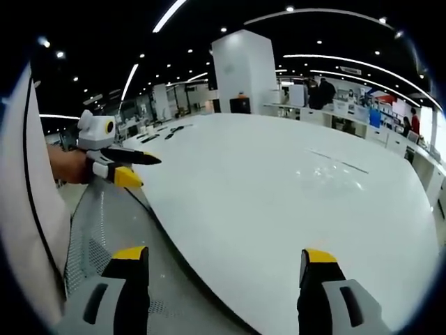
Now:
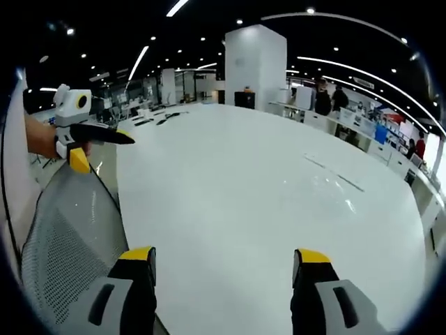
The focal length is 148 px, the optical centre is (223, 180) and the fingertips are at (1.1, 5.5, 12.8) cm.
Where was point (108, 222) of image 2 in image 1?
[147, 232]
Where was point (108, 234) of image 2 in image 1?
[148, 243]
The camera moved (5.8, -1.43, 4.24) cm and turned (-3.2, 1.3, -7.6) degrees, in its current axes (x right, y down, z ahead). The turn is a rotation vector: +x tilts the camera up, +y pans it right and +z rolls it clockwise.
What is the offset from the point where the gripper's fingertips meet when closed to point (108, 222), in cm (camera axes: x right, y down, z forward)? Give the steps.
Same point in image 1: (147, 232)
Lens distortion: too large to triangulate
Depth by eye ≈ 22.6 cm
Right of the camera ≈ -23.6 cm
Down from the camera ≈ 8.6 cm
From the fingertips = (right, down, depth) − fingertips = (-23.6, 8.6, 22.6) − (1.1, 5.5, 12.8) = (-24.7, 3.1, 9.8) cm
Would the fingertips close on that exact spot? no
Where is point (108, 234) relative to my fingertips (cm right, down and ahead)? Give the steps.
Same point in image 1: (148, 243)
Lens distortion: too large to triangulate
Depth by eye ≈ 20.2 cm
Right of the camera ≈ -21.8 cm
Down from the camera ≈ 10.3 cm
From the fingertips = (right, down, depth) − fingertips = (-21.8, 10.3, 20.2) − (1.1, 5.5, 12.8) = (-22.9, 4.8, 7.4) cm
Would the fingertips close on that exact spot? no
